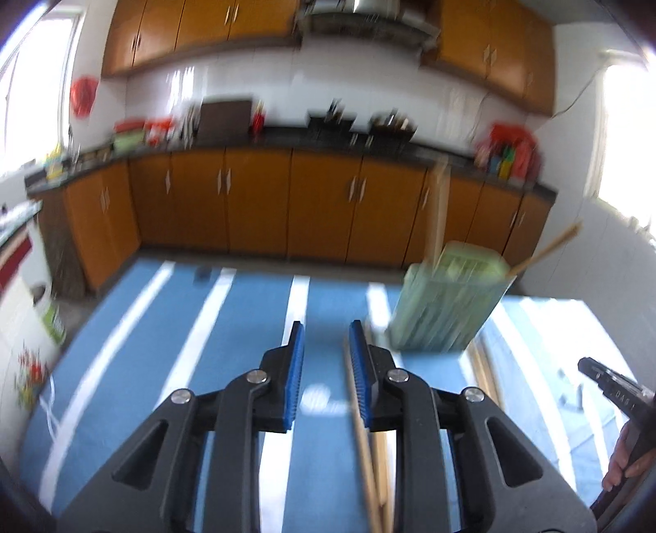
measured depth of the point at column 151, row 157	119.9cm
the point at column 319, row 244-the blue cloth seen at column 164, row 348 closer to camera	The blue cloth seen at column 164, row 348
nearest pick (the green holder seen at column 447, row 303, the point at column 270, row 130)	The green holder seen at column 447, row 303
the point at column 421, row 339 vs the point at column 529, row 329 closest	The point at column 421, row 339
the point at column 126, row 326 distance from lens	29.3cm
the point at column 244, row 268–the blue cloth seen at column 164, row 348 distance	131.3cm
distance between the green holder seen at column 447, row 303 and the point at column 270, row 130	183.0cm
